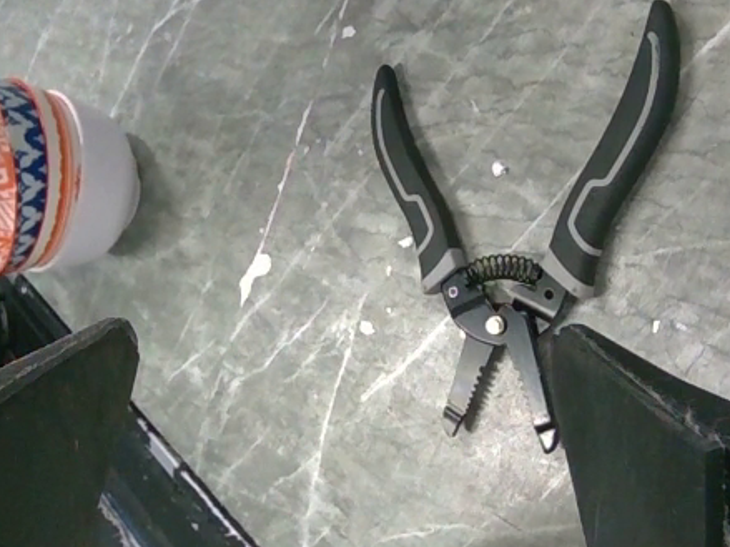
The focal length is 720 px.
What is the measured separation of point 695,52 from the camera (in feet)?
0.785

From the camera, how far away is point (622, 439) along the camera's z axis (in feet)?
0.355

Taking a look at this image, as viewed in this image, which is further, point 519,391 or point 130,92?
point 130,92

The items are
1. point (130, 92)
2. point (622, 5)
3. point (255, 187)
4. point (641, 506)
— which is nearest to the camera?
point (641, 506)

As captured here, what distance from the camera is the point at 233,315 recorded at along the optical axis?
0.395 meters

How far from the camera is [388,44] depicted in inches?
12.96

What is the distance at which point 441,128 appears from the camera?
1.009 ft

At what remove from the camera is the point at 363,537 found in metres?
0.329

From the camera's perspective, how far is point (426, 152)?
1.026ft

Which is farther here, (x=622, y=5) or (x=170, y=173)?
(x=170, y=173)

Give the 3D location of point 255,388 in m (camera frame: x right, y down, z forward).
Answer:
(-0.057, 0.060, 0.381)

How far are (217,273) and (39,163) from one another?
0.111 meters

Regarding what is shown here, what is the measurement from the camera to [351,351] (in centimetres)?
33.8

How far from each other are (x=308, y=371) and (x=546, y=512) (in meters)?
0.134

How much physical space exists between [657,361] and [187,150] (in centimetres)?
29.5

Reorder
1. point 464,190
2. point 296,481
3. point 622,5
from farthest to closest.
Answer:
point 296,481, point 464,190, point 622,5

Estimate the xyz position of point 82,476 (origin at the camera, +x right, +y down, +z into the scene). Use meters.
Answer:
(-0.048, 0.035, 0.125)

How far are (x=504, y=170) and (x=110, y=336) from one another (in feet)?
0.623

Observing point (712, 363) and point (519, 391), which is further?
point (519, 391)

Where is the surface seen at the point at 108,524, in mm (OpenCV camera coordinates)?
(-161, 157, 459)

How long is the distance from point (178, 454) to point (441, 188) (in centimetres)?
23.3

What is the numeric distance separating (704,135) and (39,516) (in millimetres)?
222

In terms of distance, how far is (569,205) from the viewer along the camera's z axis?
0.257 m
